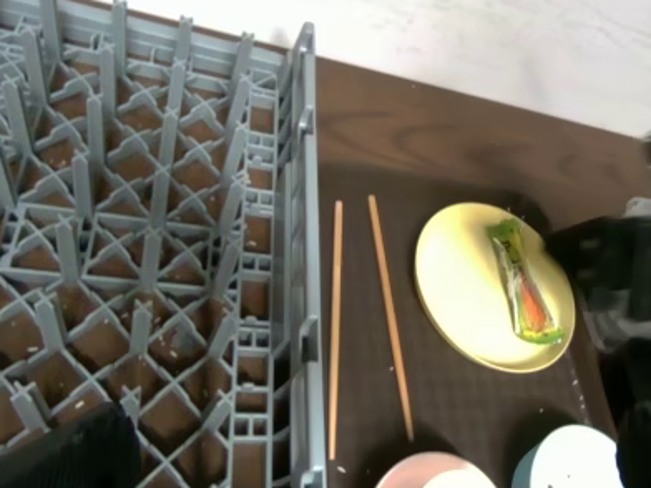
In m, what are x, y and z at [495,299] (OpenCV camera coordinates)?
(0.174, 0.057, 0.536)

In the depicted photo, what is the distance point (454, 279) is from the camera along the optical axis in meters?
0.533

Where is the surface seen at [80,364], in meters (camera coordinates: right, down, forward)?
(-0.171, 0.085, 0.394)

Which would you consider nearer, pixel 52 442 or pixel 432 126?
pixel 52 442

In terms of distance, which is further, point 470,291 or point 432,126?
point 432,126

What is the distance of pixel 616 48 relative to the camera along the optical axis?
63.2 centimetres

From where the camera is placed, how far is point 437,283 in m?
0.523

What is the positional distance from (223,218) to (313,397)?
168 mm

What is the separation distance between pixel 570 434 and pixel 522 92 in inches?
17.50

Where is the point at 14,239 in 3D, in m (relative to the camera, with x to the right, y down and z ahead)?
(-0.226, -0.003, 0.411)

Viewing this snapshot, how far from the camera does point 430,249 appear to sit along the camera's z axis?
1.754ft

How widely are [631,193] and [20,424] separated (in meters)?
0.730

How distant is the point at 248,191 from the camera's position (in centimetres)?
49.5

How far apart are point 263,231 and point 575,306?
1.131 ft

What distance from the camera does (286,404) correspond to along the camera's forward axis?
409 mm

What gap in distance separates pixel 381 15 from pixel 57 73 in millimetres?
329

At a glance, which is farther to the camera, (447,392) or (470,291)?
(470,291)

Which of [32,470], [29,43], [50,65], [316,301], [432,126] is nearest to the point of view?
[32,470]

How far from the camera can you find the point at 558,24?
1.972ft

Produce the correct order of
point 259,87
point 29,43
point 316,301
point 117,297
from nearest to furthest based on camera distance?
point 316,301 < point 117,297 < point 29,43 < point 259,87

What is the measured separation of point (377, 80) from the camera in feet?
2.134

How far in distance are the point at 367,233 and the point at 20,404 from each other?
1.049 feet

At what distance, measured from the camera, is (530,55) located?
641 millimetres
